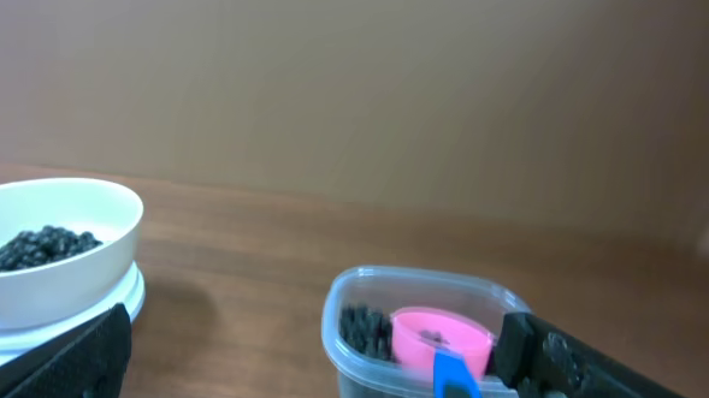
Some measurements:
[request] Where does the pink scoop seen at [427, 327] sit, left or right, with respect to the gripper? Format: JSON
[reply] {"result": "right"}
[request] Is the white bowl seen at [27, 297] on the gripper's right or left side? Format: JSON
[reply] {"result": "left"}
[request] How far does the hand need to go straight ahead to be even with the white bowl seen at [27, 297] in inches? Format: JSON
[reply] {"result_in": 5.3}
